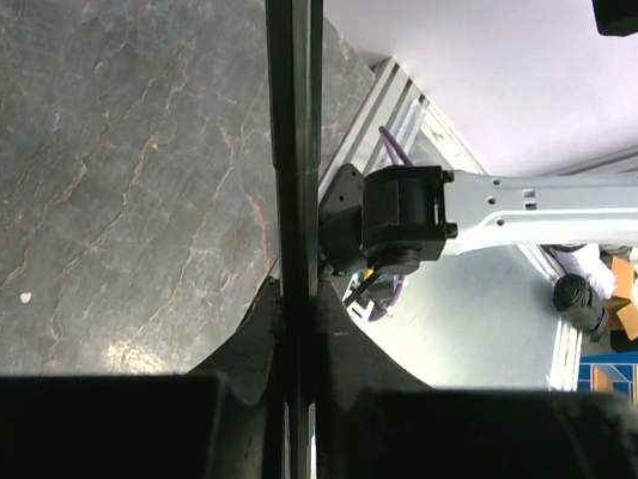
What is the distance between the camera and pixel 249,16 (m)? 0.499 m.
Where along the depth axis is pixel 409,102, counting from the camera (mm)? 655 mm.
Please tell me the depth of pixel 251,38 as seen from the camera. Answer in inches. 19.5 in.
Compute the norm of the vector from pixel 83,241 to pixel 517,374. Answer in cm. 60.6 cm.
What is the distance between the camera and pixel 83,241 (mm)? 345 mm.
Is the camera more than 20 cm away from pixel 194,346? Yes.
